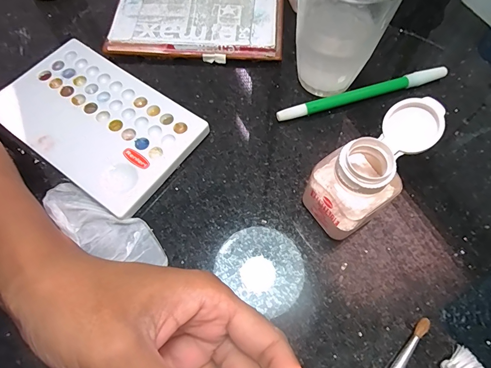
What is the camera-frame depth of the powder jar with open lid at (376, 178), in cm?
20.0
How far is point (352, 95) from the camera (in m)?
0.261
